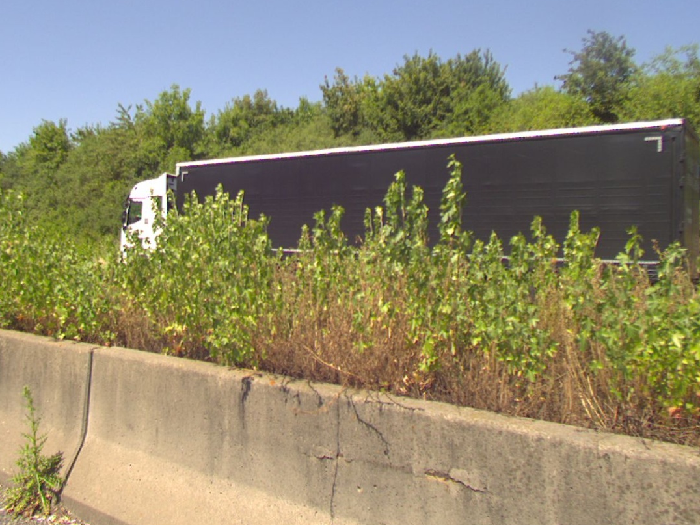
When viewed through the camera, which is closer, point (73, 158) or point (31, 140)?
point (73, 158)

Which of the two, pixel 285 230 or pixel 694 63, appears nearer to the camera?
pixel 285 230

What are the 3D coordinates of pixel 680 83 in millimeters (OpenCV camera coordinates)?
(11231, -6057, 23977)

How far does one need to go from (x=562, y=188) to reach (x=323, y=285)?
1133 centimetres

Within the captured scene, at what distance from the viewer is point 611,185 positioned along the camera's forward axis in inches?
523

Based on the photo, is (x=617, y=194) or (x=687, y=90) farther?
(x=687, y=90)

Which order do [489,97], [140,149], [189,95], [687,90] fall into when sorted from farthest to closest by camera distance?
1. [189,95]
2. [140,149]
3. [489,97]
4. [687,90]

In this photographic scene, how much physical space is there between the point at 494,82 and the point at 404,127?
4.64 meters

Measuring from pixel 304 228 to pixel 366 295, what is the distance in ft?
3.30

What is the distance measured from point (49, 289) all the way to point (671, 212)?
1182 cm

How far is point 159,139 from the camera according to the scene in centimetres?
4345

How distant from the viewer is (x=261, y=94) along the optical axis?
5042cm

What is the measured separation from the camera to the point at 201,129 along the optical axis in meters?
43.3

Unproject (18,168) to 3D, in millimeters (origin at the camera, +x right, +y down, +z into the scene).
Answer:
(-27980, -7682, 51310)

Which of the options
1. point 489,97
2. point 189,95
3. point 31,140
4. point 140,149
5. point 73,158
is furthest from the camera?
point 31,140

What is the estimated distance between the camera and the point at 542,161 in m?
13.8

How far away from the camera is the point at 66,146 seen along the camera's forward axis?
49.5 meters

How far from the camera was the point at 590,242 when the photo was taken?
10.9ft

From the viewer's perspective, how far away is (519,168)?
1418 cm

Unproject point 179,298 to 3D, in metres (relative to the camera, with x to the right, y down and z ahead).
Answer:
(-1.32, 0.28, 4.90)

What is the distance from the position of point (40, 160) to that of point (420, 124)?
3224 cm

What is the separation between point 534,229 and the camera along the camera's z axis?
3073 mm

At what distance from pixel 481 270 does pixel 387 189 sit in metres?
0.62
